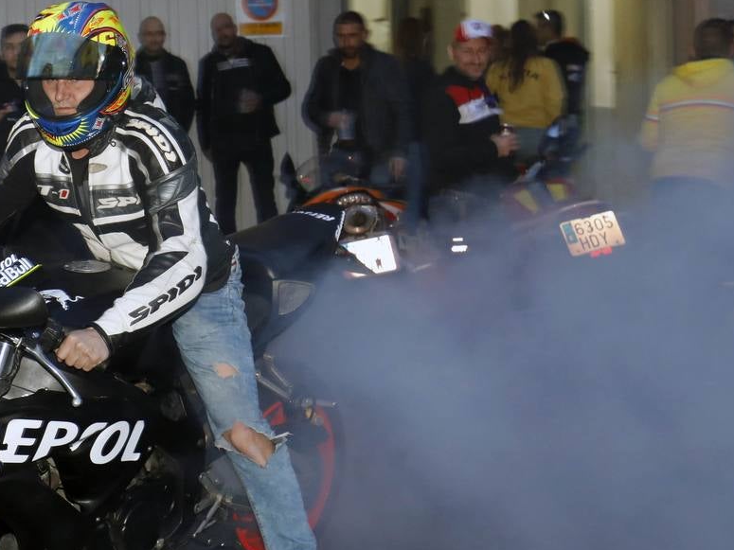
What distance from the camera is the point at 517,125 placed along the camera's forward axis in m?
10.2

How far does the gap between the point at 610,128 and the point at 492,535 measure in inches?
419

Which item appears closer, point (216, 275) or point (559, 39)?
point (216, 275)

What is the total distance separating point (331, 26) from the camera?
13.4 meters

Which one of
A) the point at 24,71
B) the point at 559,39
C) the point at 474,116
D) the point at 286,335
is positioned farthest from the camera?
the point at 559,39

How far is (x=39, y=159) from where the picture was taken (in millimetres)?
4328

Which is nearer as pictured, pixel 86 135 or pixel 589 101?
pixel 86 135

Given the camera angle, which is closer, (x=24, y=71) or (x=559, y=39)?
(x=24, y=71)

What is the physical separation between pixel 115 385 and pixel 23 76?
2.89 ft

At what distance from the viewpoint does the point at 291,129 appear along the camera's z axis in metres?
13.4

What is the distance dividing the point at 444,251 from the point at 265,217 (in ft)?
14.1

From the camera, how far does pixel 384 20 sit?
1664 centimetres

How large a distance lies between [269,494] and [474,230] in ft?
13.0

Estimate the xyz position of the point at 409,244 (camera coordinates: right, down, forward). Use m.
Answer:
(0.21, -0.15, 7.74)

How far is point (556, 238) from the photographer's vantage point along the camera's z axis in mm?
7854

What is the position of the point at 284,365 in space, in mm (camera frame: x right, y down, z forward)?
(-289, 319, 5406)

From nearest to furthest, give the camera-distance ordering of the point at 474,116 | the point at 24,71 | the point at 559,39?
1. the point at 24,71
2. the point at 474,116
3. the point at 559,39

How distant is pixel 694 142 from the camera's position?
315 inches

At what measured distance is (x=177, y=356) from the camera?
467 centimetres

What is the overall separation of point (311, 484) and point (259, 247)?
86 centimetres

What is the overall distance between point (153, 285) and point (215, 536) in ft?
3.92

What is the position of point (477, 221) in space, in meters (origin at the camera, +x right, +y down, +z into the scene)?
(0.60, -0.29, 8.47)

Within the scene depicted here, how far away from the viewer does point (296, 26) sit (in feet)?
44.2
